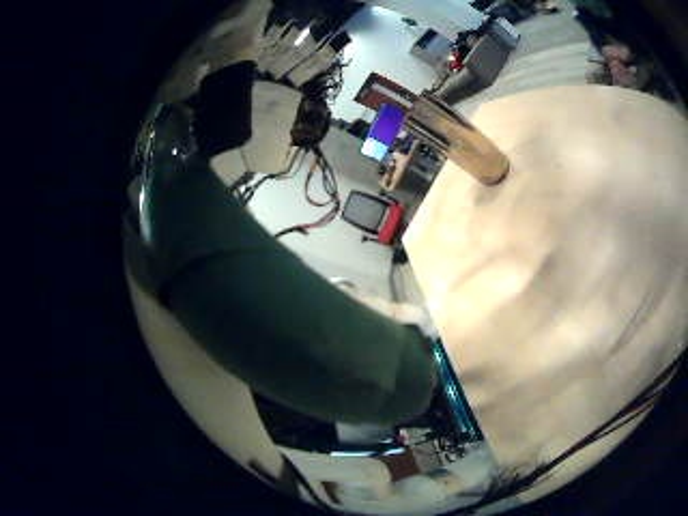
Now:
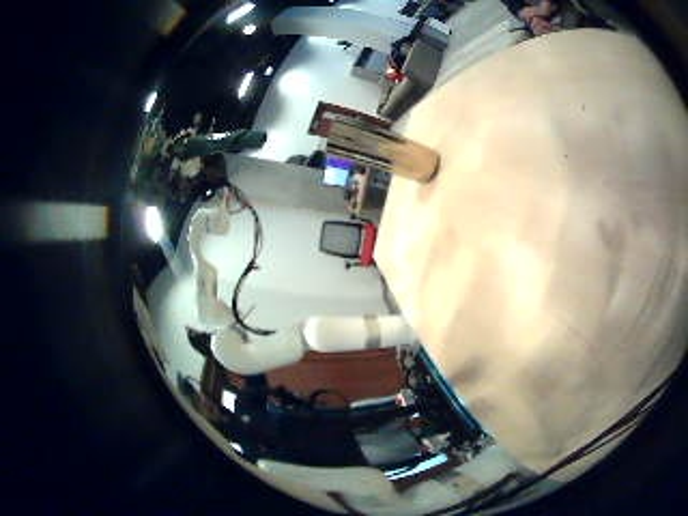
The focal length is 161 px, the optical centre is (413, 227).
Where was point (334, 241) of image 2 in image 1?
[357, 212]
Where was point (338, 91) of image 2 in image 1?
[391, 65]
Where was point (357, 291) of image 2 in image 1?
[366, 266]
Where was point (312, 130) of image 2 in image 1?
[359, 98]
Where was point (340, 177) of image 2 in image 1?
[379, 151]
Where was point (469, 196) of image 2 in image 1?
[534, 213]
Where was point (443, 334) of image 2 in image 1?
[470, 336]
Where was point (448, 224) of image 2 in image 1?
[504, 233]
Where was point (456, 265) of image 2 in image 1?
[504, 275]
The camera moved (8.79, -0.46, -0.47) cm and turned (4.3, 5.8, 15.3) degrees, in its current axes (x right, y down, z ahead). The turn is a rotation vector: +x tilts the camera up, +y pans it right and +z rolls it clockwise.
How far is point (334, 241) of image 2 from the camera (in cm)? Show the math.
Match in image 1: (357, 212)
Lens distortion: small
Corrected for the turn = (357, 212) rotated by (-4.3, -5.8, -15.3) degrees = (338, 242)
Shift in x = 338 - 334 = 4 px, too small to triangulate
Estimated depth ~ 191.9 cm
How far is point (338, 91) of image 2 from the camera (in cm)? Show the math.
Match in image 1: (391, 65)
Lens distortion: too large to triangulate
Estimated depth ~ 303.2 cm
